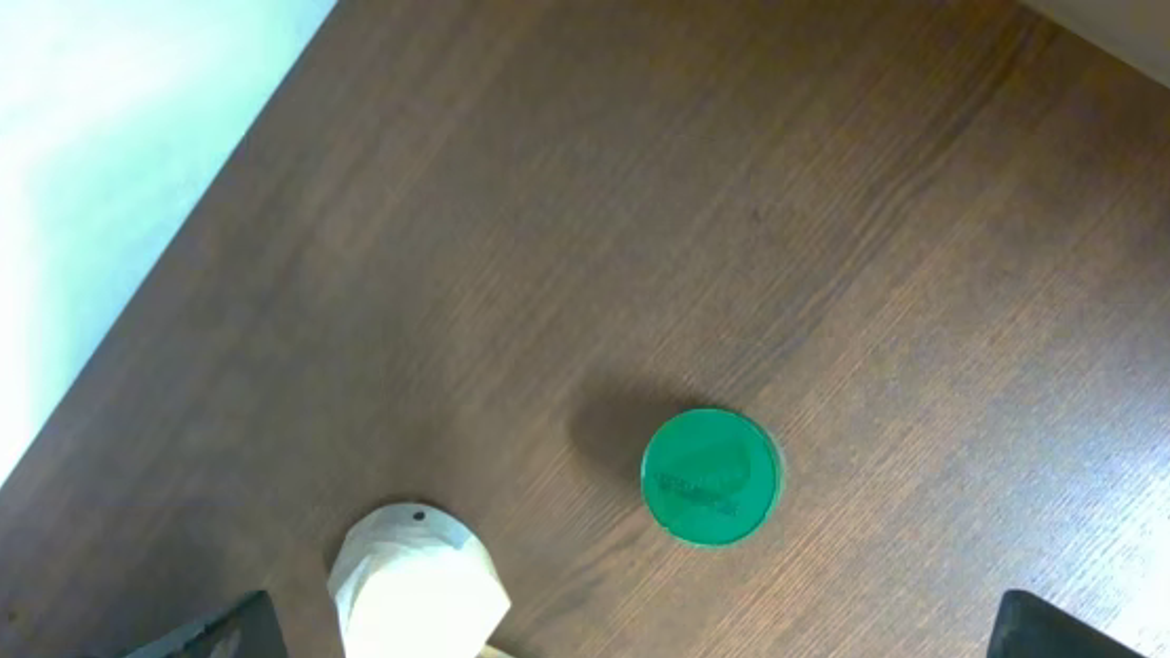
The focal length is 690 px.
Is the breadth of the green-lidded jar at (x=713, y=467) smaller than 4 centimeters? Answer yes or no.
No
